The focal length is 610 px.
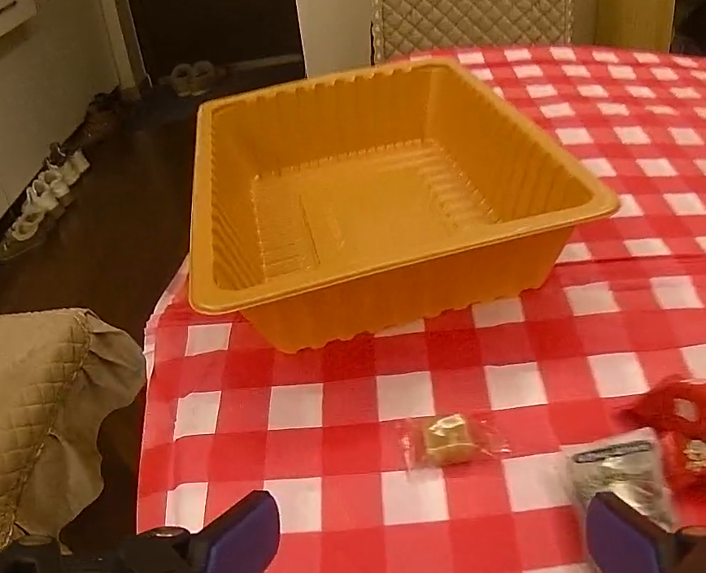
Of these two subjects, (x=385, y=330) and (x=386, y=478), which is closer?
(x=386, y=478)

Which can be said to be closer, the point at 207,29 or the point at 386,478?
the point at 386,478

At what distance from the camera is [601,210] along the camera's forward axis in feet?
0.936

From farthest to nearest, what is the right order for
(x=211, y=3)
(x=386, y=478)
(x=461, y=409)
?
(x=211, y=3) → (x=461, y=409) → (x=386, y=478)

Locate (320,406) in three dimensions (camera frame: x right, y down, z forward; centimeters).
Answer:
(-1.7, 6.1, 30.6)

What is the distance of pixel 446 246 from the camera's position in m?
0.280

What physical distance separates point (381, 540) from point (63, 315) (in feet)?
2.854

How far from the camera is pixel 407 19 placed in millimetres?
1196

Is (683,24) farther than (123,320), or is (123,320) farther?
(123,320)

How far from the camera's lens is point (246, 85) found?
2.849 m

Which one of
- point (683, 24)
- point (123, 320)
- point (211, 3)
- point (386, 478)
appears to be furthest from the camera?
point (211, 3)

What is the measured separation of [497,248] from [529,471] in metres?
0.113

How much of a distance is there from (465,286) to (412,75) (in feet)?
0.812

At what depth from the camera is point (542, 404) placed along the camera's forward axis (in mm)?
286

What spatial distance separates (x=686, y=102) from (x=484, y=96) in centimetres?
28.6

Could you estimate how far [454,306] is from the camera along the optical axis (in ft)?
1.107

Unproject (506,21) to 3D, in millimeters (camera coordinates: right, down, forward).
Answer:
(310, -579, 1194)

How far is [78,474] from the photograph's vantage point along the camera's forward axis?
0.892m

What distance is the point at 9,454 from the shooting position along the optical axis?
757mm

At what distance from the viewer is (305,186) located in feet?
1.564

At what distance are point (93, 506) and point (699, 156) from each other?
3.955 ft

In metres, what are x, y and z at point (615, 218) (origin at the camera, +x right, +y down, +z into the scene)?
(0.183, -0.052, 0.400)

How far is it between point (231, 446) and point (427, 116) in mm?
333
